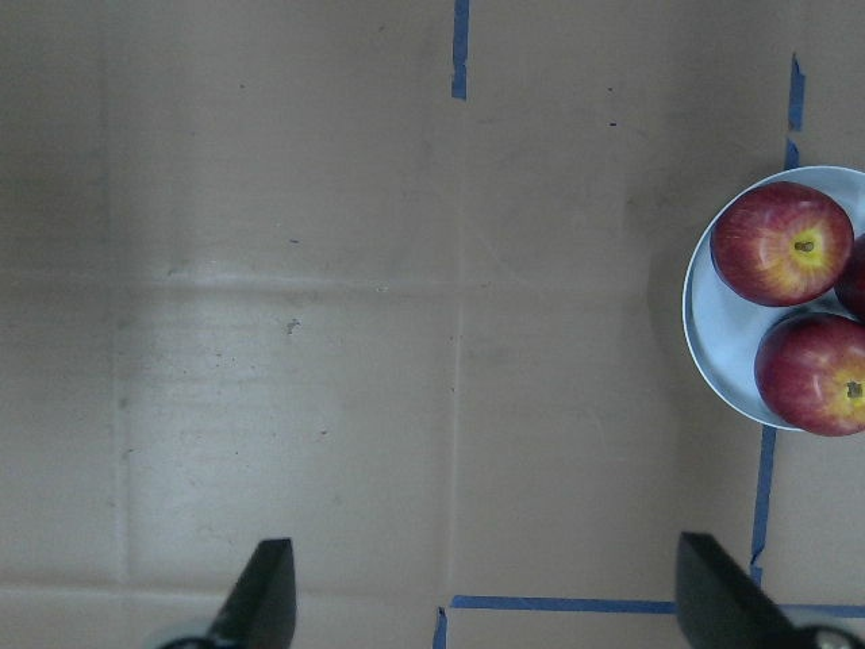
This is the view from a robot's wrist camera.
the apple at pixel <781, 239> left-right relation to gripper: right
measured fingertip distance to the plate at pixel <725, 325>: 35 centimeters
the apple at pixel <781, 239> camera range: 38 centimeters
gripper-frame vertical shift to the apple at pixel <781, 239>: 9 centimeters up
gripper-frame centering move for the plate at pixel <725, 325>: 19 centimeters right, then 3 centimeters up
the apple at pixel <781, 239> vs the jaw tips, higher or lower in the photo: higher
